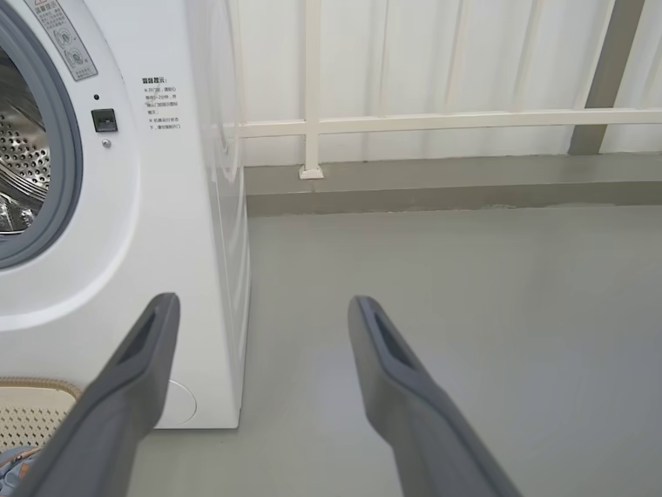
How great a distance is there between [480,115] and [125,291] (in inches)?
41.56

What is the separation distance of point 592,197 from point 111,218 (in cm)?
127.1

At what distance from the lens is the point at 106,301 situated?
45.0 cm

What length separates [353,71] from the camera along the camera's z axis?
46.36 inches

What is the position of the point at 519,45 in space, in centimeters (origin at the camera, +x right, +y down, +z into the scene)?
(48.3, -52.6, 119.2)

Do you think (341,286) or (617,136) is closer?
(341,286)

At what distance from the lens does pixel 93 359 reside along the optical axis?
1.617 ft

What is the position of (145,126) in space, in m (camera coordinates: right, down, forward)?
(-0.164, -0.109, 0.358)

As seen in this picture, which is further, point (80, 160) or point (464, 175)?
point (464, 175)

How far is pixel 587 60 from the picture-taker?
1239mm

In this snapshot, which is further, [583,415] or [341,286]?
[341,286]

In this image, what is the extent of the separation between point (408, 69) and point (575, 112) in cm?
45.1

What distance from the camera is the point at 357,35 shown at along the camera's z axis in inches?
44.59

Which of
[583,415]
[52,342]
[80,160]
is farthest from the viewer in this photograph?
[583,415]

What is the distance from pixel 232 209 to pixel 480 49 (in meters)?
0.93

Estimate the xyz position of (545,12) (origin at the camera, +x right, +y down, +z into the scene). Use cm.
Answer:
(53.7, -59.6, 116.2)

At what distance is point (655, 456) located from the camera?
2.012 feet

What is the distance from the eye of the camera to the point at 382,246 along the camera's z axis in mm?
1078

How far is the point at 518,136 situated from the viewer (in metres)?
1.39

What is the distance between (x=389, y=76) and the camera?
47.00 inches

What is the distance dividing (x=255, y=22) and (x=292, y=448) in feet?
3.21

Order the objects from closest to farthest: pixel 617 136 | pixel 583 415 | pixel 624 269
1. pixel 583 415
2. pixel 624 269
3. pixel 617 136

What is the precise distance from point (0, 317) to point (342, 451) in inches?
18.67
